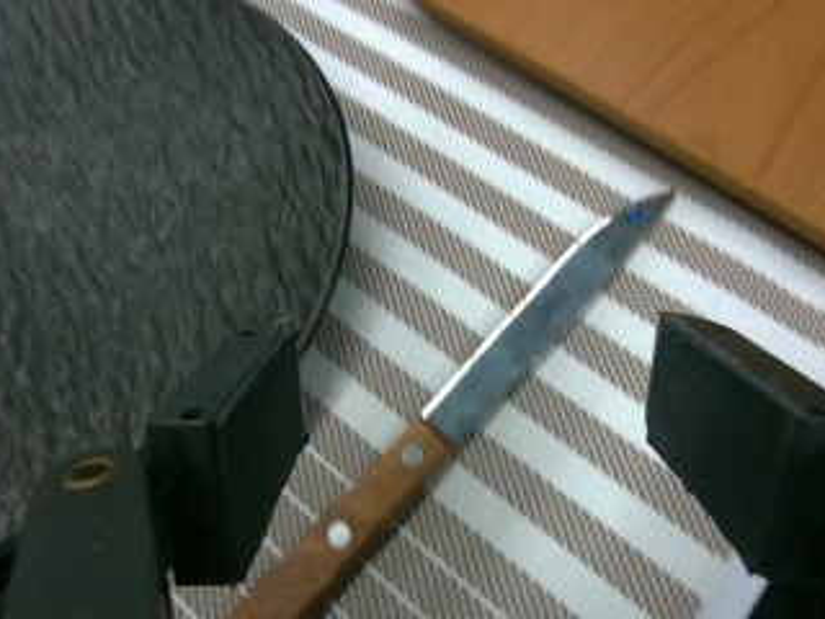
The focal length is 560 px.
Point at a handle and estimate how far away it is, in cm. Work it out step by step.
Pixel: (305, 579)
Edges: (326, 516), (365, 554)
Size in the image = √((365 - 326)² + (554 - 516)²) = 54 px
True size ≈ 1.5 cm
Depth = focal length · true size / size in the image = 560 · 1.5 / 54 = 15.6 cm
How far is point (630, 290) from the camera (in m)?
0.18
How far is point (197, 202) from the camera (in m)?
0.19
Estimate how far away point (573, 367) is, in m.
0.17
